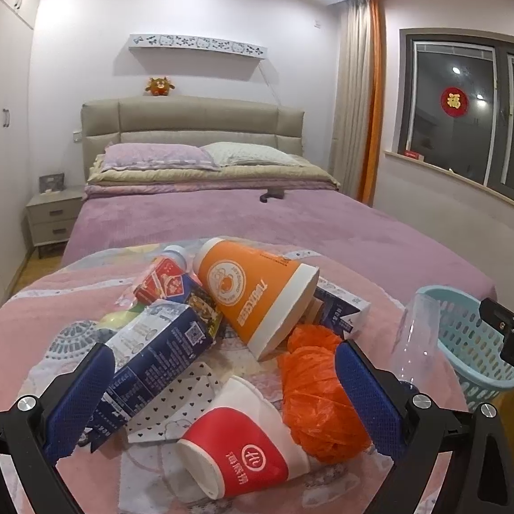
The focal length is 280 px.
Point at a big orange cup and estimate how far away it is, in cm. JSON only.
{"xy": [261, 291], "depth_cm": 24.5}
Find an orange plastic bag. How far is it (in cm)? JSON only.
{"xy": [323, 422], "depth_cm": 14.3}
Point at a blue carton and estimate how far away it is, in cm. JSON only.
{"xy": [162, 342], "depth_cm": 18.0}
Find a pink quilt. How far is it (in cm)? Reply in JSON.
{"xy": [137, 491], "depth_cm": 13.8}
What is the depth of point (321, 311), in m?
0.264
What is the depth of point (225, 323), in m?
0.298
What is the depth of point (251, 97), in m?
2.111
